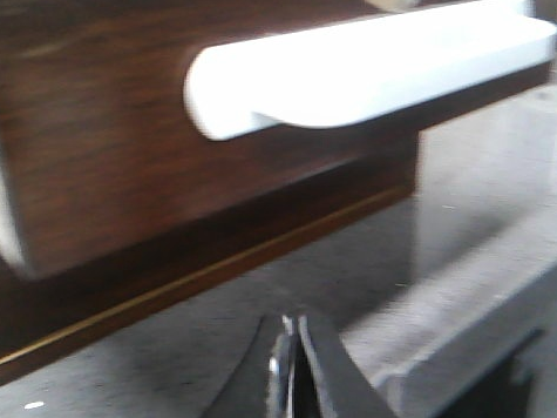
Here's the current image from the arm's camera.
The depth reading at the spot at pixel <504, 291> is 35.0 centimeters.
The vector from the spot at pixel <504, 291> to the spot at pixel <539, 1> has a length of 16.6 centimeters.
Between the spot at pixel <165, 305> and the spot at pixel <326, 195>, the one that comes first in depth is the spot at pixel <165, 305>.
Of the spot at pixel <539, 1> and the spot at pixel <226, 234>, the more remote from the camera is the spot at pixel <226, 234>.
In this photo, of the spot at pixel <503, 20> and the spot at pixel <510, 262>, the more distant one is the spot at pixel <510, 262>.
